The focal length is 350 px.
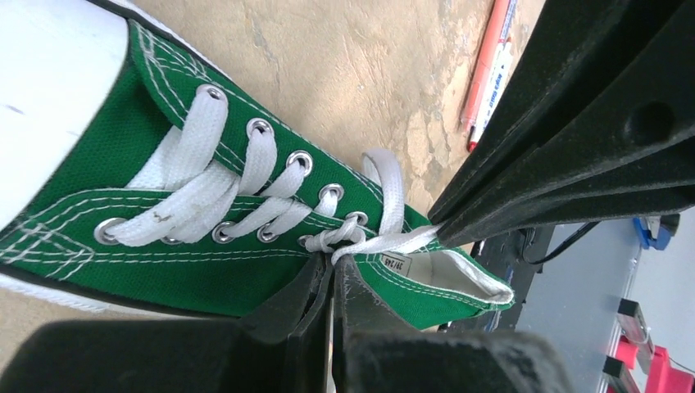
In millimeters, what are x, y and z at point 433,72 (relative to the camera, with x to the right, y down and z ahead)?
(57, -90, 247)

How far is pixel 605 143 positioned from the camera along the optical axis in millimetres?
75

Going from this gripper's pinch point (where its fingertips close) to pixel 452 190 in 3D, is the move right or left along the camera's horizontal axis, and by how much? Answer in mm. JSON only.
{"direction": "right", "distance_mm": 42}

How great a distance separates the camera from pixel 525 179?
9.5cm

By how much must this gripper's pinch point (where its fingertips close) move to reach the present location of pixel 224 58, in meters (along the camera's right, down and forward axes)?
(-0.048, -0.086, 0.004)

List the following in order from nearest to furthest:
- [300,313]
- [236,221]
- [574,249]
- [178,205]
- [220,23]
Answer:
[300,313], [178,205], [236,221], [220,23], [574,249]

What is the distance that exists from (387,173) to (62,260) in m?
0.108

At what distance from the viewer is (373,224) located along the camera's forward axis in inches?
5.53

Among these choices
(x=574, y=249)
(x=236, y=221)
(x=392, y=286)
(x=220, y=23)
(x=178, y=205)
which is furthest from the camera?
(x=574, y=249)

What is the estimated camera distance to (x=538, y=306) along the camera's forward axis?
0.394 metres

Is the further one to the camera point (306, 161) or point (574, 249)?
point (574, 249)

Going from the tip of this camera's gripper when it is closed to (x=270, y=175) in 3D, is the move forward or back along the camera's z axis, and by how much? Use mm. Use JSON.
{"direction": "back", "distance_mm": 32}

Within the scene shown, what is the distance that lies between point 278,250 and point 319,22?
12.0cm

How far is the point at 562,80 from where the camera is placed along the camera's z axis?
8.2 centimetres

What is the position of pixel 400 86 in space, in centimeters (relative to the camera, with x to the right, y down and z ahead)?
(3.1, -7.3, 22.7)

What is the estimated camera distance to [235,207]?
12.0cm

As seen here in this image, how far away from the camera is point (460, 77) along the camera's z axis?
0.269 meters

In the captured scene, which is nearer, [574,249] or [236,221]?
[236,221]

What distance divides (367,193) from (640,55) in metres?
0.088

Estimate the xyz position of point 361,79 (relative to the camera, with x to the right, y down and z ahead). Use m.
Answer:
(0.005, -0.070, 0.204)

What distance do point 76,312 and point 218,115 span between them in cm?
9.2

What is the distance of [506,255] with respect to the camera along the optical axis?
1.101ft

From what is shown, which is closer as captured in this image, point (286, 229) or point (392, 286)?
point (286, 229)

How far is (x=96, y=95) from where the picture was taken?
8.9 cm

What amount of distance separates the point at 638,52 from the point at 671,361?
1092mm

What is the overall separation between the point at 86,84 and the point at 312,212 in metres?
0.076

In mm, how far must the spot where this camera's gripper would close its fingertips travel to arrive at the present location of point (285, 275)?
22
